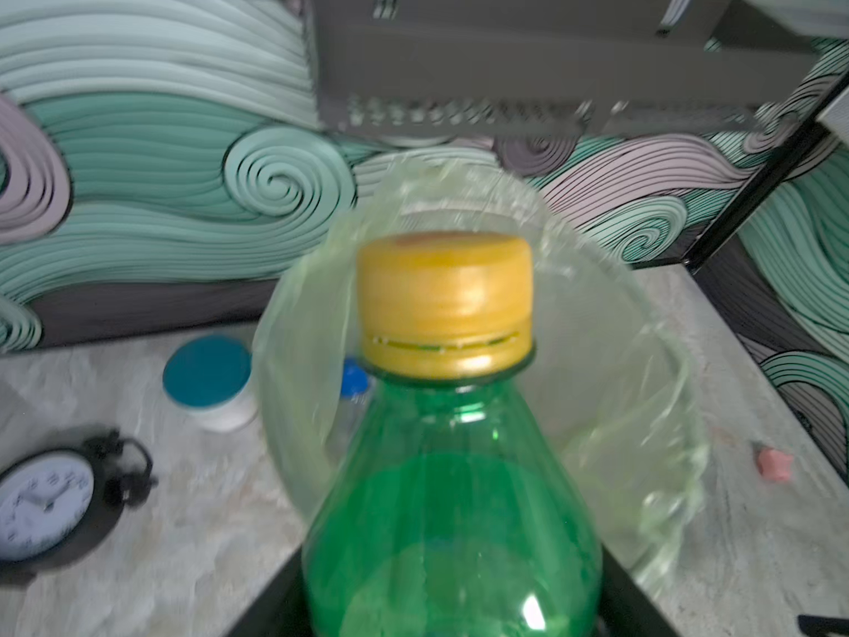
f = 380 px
How far does the teal lid at pixel [206, 371] sit from the gripper fingertips?
1: 16 in
2: 8 in
1
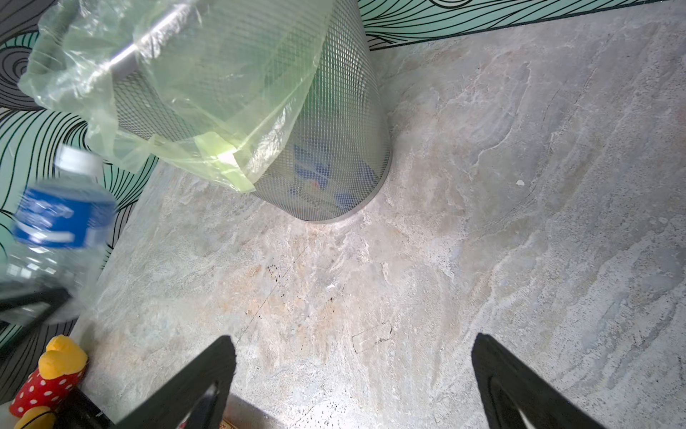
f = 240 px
How far does the blue label at pixel [82, 222] sit from the gripper fingertips?
1: 8 in
2: 11 in
2
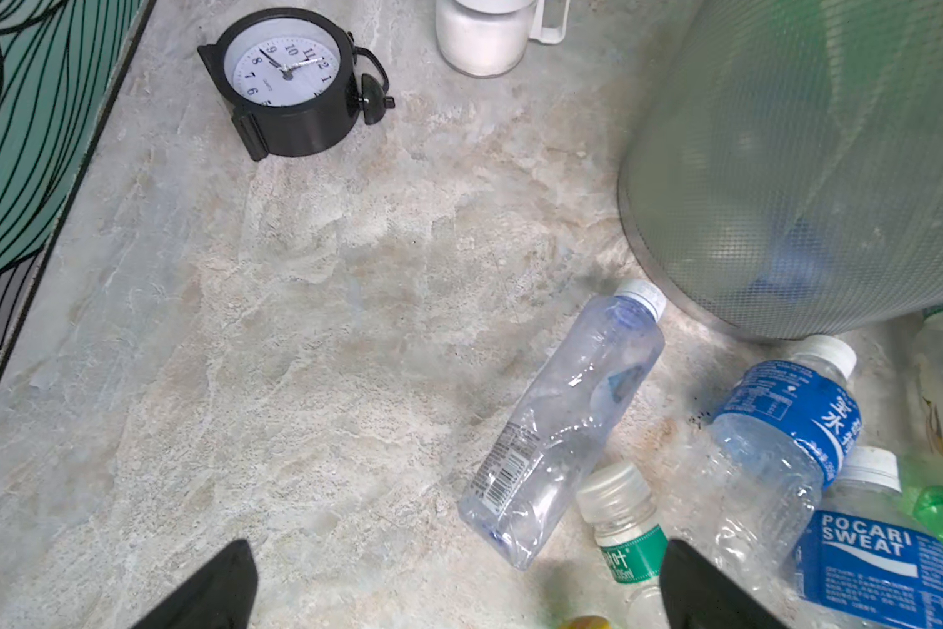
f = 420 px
How far does the white jar at pixel [485, 16] sit from the gripper fingertips?
1: 7 in
2: 14 in
3: 10 in
4: 20 in
2
